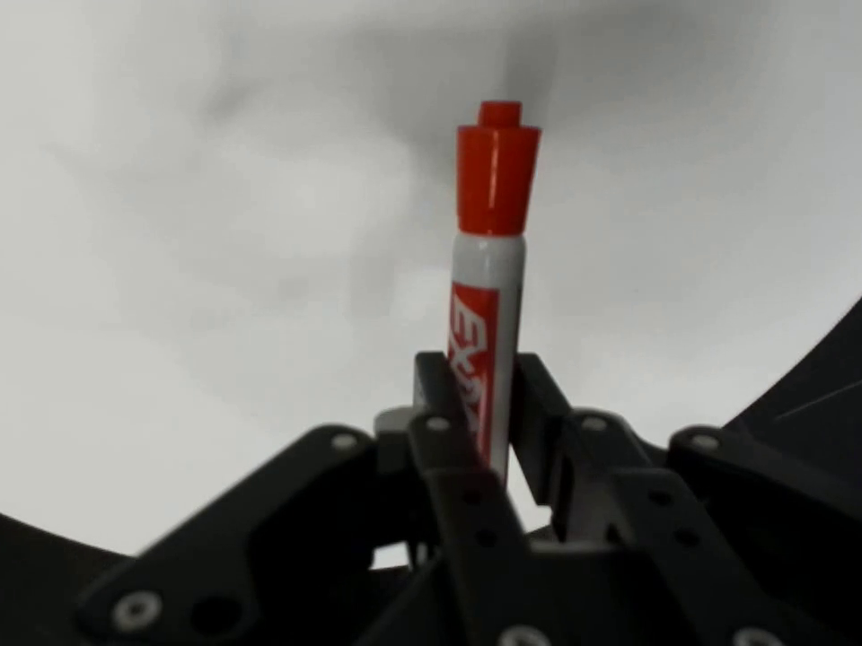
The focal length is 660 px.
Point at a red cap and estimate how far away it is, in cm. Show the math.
Pixel: (496, 142)
Endpoints: (499, 101), (499, 235)
Size in pixels = 235 - 101 = 134 px
Real size ≈ 3.0 cm
Distance = focal length * real size / size in pixels = 660 * 3.0 / 134 = 14.8 cm
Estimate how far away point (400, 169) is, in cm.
26.7
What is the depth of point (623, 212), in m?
0.264
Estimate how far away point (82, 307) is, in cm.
30.9
